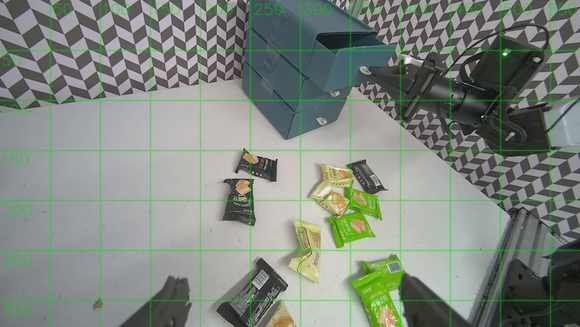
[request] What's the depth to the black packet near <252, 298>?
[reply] It's roughly 0.291 metres from the lens.
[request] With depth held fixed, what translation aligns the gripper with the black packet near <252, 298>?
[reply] Just 0.036 metres to the left and 0.202 metres down.
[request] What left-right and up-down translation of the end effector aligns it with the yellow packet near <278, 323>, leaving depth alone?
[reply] Approximately 0.002 metres to the left and 0.226 metres down.
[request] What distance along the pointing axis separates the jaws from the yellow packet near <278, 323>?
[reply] Around 0.101 metres forward.
